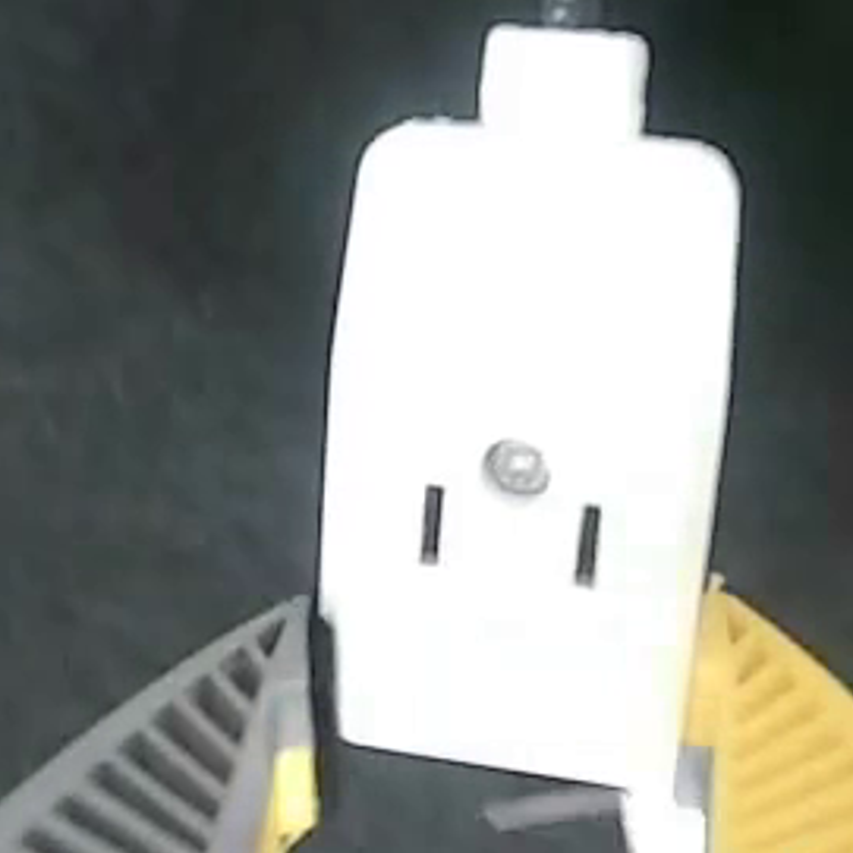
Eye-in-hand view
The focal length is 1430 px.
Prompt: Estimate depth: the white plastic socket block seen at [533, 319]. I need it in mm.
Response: around 107 mm

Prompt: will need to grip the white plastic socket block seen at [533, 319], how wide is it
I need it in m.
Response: around 0.030 m

